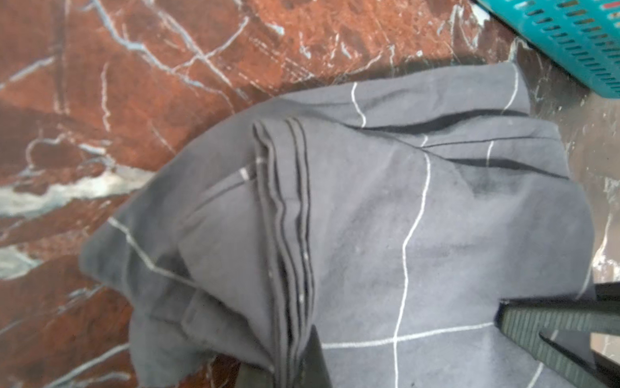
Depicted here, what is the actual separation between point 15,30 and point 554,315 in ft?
0.73

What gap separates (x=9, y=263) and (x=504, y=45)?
257 mm

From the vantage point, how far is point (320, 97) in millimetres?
108

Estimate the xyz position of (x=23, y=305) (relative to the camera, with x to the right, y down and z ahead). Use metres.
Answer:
(-0.075, 0.027, 0.064)

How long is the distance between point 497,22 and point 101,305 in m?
0.24

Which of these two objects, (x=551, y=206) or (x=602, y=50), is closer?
(x=551, y=206)

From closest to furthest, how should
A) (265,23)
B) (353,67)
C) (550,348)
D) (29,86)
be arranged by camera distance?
(29,86)
(265,23)
(353,67)
(550,348)

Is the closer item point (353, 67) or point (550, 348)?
point (353, 67)

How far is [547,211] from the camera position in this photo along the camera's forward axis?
15.6 cm

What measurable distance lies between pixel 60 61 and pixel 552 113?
298mm

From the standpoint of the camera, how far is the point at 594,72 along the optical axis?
211 millimetres

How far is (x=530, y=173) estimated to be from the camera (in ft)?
0.51

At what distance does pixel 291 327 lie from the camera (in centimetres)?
7.9

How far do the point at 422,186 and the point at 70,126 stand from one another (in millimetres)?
126

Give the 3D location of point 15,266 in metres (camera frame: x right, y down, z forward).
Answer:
(-0.076, 0.018, 0.063)

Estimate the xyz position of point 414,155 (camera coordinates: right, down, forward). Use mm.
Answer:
(45, -16, 122)

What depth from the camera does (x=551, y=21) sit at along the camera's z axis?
164 millimetres

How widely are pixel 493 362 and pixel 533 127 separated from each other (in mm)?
124

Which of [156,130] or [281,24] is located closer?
[156,130]

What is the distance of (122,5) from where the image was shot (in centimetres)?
7.3

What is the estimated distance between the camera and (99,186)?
0.07m

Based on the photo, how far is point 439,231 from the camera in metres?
0.12

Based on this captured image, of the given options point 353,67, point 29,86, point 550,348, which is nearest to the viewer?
point 29,86
